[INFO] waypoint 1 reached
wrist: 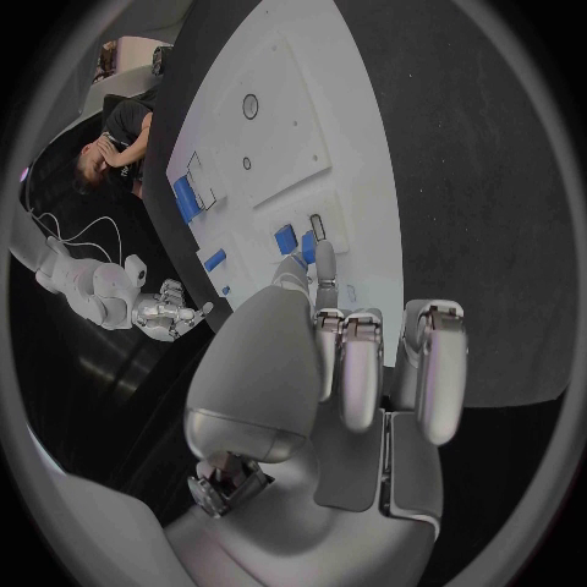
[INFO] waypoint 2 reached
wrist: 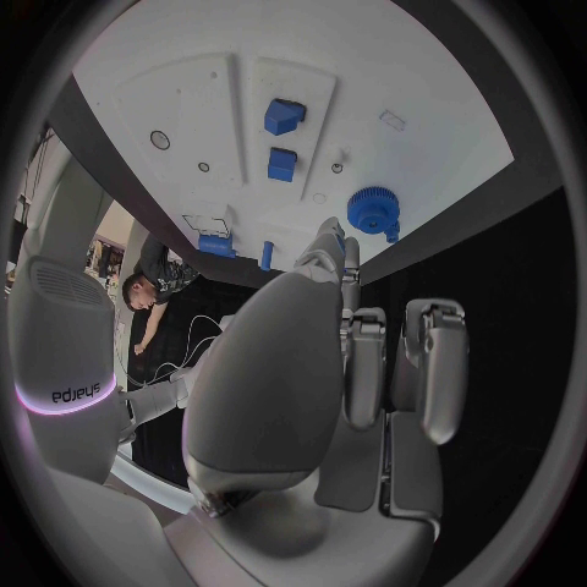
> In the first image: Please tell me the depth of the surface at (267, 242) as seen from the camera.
8.1 in
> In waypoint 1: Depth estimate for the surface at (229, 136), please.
5.9 in
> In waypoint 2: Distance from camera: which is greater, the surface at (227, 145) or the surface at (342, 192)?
The surface at (342, 192)
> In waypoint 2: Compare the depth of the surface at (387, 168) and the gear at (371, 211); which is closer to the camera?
The surface at (387, 168)
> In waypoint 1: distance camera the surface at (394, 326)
7.0 in
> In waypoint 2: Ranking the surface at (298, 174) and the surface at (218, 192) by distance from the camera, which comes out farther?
The surface at (218, 192)
